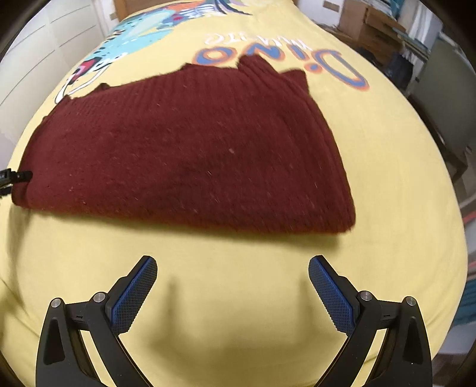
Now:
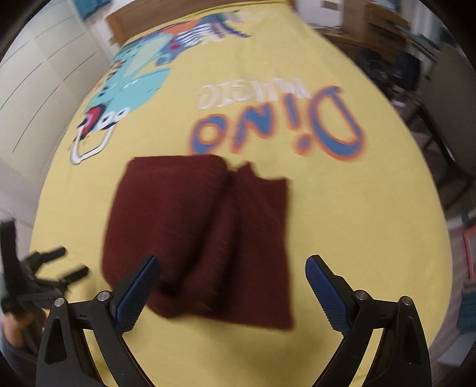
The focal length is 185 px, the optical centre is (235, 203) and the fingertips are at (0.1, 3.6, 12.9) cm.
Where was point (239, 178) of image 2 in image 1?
[251, 63]
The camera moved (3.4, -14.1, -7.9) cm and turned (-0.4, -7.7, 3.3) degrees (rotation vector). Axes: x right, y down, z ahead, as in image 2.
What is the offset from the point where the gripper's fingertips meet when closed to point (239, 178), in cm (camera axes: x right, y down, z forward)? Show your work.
In image 1: (251, 63)
Lens distortion: too large to triangulate
Depth ≈ 25.5 cm
Right of the camera = (x − centre x) × depth ÷ focal length = (239 − 235) × 25.5 ÷ 185 = 0.6 cm
Down from the camera = (y − centre y) × depth ÷ focal length = (178 − 203) × 25.5 ÷ 185 = -3.4 cm
Offset = (right, down, depth) − fingertips = (0.6, -3.4, 25.5) − (0.1, 3.6, 12.9) = (0.5, -7.0, 12.6) cm
Between the fingers? no
